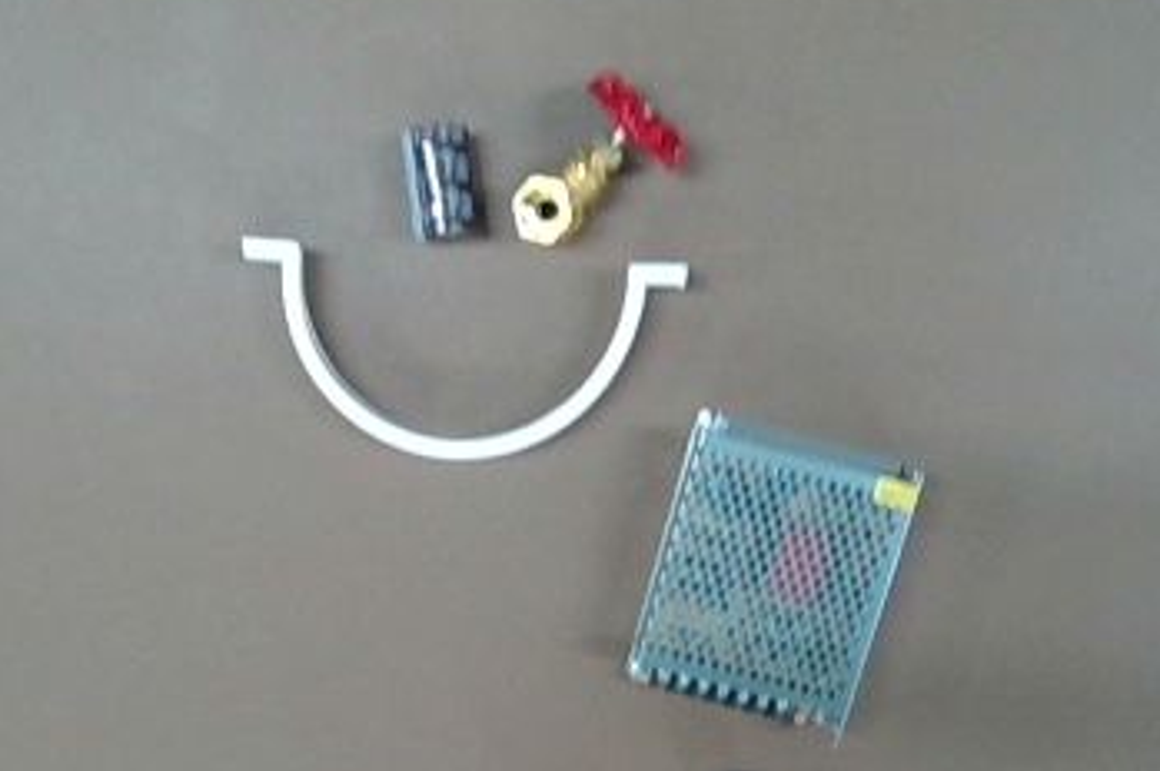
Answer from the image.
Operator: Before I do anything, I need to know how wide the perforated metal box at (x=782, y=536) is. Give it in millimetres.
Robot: 102
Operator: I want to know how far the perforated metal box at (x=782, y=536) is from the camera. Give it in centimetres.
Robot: 58
